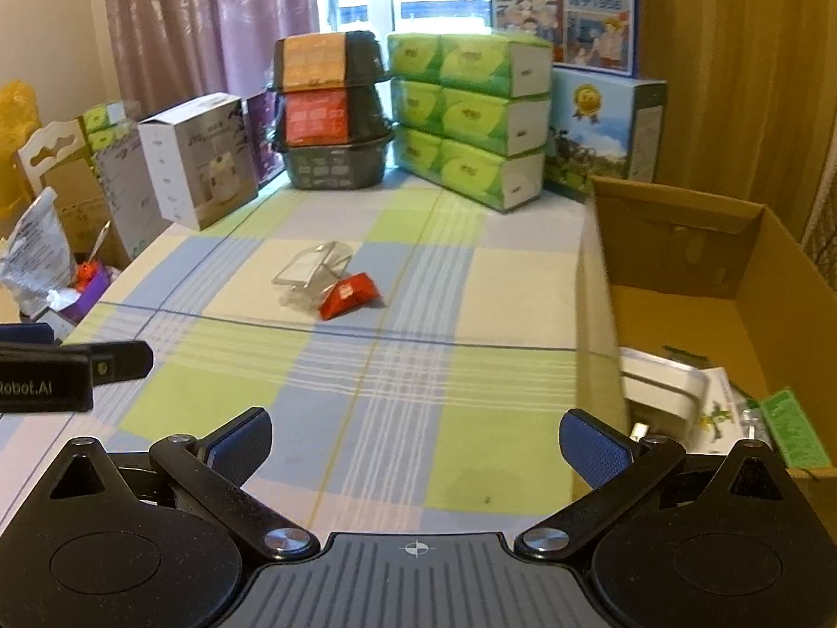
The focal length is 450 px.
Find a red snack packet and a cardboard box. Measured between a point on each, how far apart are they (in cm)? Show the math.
Red snack packet: at (356, 290), depth ≈ 46.0 cm
Cardboard box: at (195, 146), depth ≈ 57.0 cm
Gap in the image plane ≈ 34.1 cm
Depth gap = 57.0 − 46.0 = 11.0 cm
Distance = √(gap in the image plane² + depth gap²) = √(34.1² + 11.0²) = 35.8 cm
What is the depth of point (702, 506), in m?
0.06
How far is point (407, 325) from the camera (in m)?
0.45
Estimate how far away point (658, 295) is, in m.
0.45
